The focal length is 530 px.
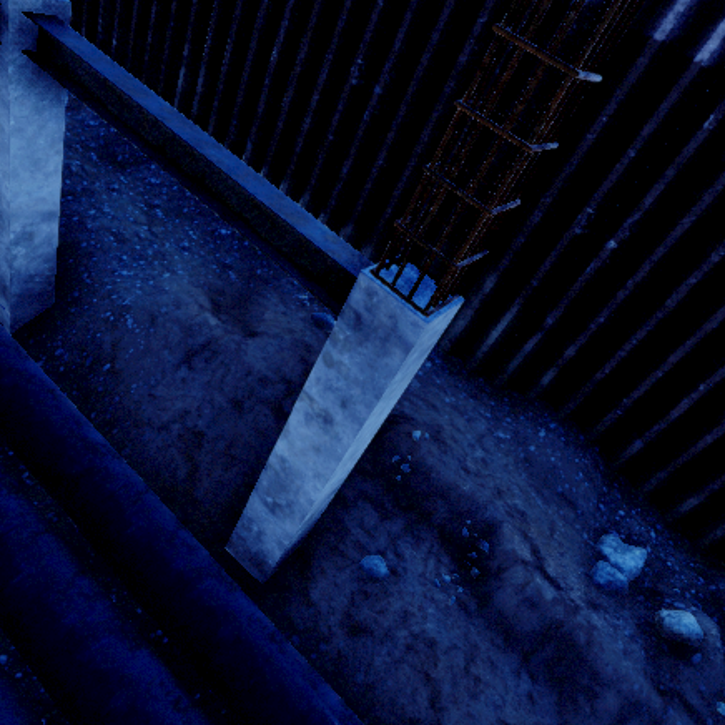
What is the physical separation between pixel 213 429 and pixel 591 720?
17.6ft

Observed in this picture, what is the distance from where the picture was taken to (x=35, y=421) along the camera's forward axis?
5015mm

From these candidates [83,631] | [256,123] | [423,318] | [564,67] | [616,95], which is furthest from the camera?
[256,123]

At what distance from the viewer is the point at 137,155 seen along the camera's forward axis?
10.2m

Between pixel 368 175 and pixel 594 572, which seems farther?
pixel 368 175

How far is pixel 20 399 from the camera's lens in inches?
201

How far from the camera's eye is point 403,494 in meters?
6.90

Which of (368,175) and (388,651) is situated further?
(368,175)

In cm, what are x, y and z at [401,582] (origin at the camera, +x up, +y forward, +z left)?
(-252, 618, -44)

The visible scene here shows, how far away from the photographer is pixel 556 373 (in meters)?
7.87

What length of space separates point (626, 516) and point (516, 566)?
2179mm

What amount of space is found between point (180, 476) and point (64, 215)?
5011mm

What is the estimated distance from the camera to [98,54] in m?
4.93

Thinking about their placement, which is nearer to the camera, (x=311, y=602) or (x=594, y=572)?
(x=311, y=602)

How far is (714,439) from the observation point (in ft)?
23.0

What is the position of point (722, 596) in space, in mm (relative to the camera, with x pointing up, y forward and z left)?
(-2964, 6959, -4579)

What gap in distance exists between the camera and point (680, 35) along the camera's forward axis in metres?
5.81

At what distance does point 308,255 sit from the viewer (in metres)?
4.26

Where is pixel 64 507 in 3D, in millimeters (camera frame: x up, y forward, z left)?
(-1326, 4850, 2741)

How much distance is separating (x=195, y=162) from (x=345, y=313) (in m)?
2.04

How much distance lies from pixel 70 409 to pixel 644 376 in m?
6.99

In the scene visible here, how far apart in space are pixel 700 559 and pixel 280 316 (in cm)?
685

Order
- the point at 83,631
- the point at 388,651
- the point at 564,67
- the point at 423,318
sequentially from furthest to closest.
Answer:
the point at 388,651 > the point at 83,631 > the point at 423,318 > the point at 564,67
